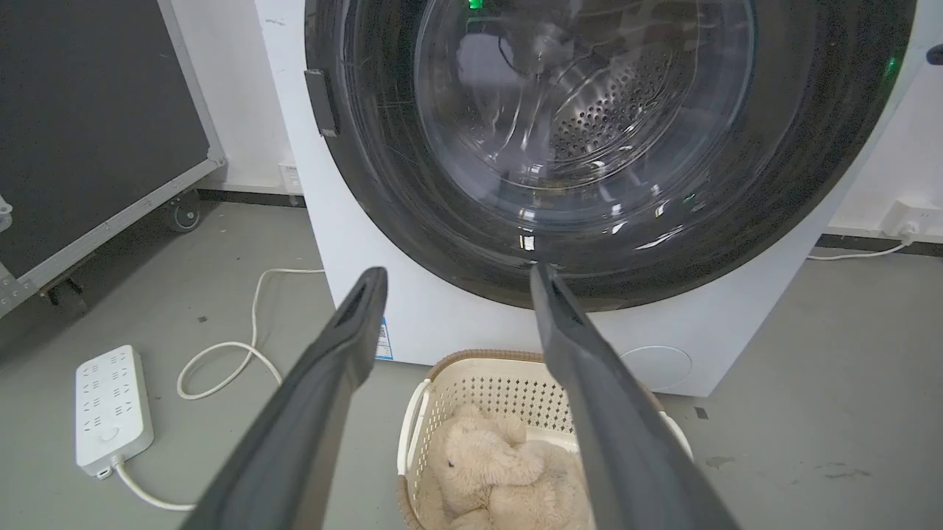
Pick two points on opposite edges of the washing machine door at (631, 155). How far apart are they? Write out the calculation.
Actual span ~ 47.8 cm
Edges: (332, 155), (855, 155)
Span in pixels = 855 - 332 = 523 px
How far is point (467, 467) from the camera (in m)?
0.413
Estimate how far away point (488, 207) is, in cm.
43.9
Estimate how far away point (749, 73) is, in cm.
31.3
